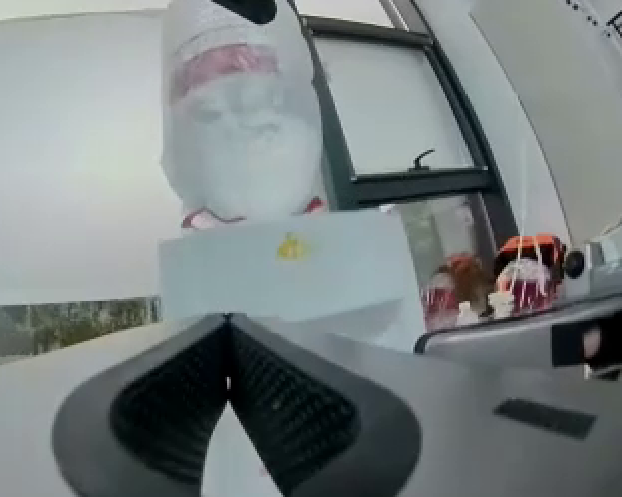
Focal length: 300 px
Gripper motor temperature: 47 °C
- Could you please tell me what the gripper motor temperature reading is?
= The gripper motor temperature reading is 47 °C.
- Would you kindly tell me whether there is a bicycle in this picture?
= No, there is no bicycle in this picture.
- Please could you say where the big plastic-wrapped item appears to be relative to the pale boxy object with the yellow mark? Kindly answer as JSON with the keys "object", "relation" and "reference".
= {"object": "plastic-wrapped item", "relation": "above and behind", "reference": "pale boxy object with the yellow mark"}
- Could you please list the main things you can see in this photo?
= I can see dark gripper fingers, a white box-like object with a yellow mark, a large item wrapped in cloudy plastic, a dark-framed window, and some red and orange items by the window.
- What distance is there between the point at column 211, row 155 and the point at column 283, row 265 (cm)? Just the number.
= 17.2
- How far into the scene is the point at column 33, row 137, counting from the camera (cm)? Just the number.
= 70.8
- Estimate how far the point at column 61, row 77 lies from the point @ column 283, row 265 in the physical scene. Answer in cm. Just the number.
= 118.9
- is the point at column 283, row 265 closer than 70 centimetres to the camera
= Yep.
